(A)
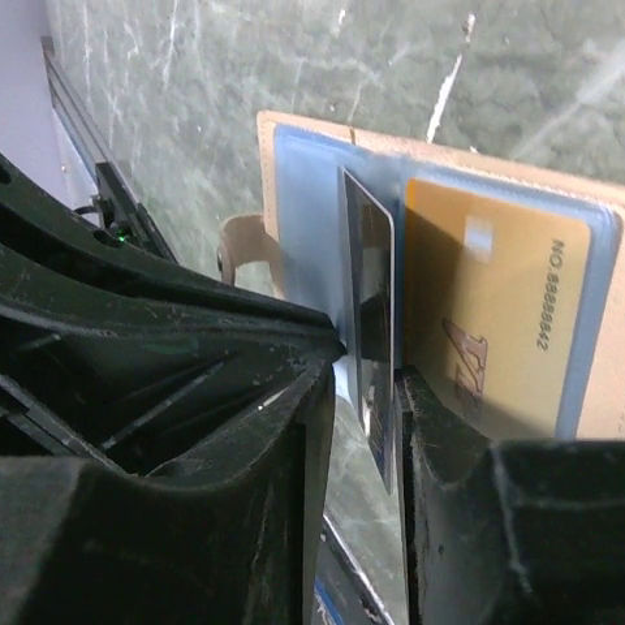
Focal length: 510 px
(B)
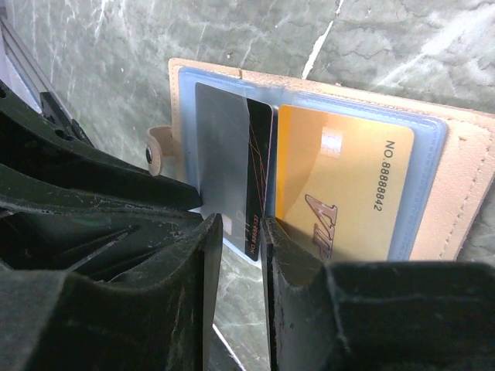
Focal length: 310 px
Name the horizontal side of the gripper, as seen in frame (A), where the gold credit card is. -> right
